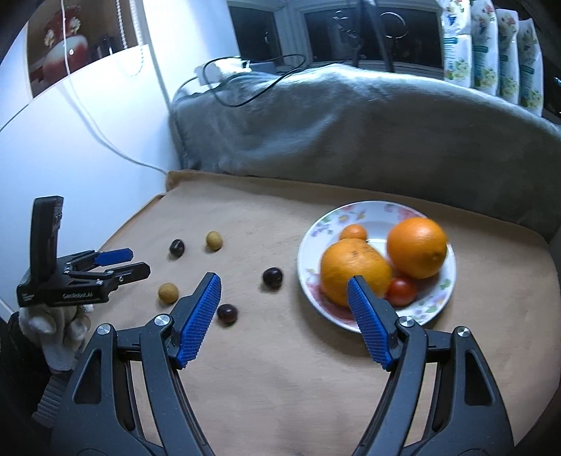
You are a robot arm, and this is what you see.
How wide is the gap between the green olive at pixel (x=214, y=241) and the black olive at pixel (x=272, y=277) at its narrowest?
0.10 meters
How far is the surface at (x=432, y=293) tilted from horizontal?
33°
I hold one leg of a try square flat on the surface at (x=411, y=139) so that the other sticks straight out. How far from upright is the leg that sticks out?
87°
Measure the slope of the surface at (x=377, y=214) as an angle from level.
31°
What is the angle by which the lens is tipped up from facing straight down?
47°
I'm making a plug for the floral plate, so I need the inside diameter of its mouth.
0.17 meters
